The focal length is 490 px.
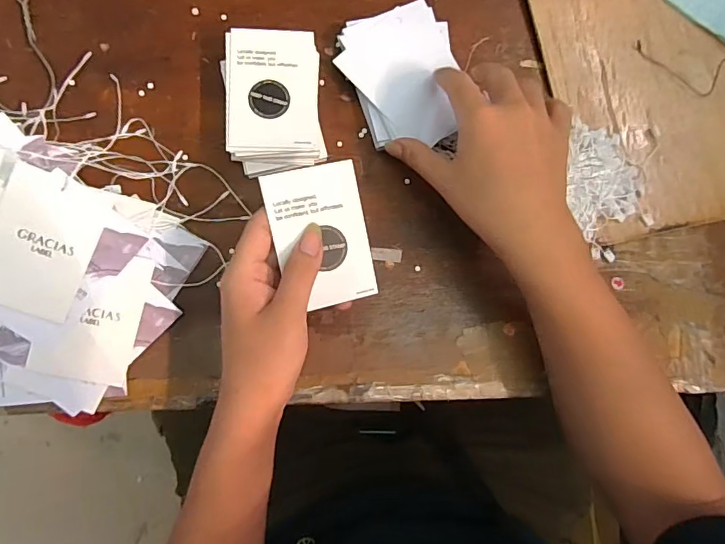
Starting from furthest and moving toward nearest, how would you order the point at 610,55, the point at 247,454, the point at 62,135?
the point at 610,55 > the point at 62,135 > the point at 247,454

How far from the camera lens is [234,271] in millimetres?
297

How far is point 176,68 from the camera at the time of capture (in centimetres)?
37.8

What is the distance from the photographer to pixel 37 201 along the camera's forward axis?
31.3 cm

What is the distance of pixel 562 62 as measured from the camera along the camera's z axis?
15.95 inches

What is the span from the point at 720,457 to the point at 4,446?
1.30m

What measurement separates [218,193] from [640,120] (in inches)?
13.73

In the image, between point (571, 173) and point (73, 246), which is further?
point (571, 173)

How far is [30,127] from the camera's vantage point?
35.5 cm

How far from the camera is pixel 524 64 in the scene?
0.41 m

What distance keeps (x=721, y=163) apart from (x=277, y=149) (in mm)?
366

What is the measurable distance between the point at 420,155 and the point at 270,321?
6.22 inches

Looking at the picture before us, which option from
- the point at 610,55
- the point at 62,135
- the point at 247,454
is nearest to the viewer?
the point at 247,454

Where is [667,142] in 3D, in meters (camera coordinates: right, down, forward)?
(0.253, -0.107, 0.404)

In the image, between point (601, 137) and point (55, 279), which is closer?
point (55, 279)

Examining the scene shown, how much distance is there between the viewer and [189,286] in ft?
1.17

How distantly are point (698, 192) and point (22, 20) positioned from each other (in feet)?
1.80

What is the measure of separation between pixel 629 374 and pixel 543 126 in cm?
16.9

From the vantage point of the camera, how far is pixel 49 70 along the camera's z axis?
36.6 cm

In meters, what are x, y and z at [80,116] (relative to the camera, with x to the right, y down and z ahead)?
(-0.211, -0.117, 0.366)

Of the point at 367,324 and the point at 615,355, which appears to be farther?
the point at 367,324

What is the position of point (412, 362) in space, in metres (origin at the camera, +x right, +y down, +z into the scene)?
(0.038, 0.068, 0.368)

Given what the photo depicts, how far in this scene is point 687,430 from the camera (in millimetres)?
320
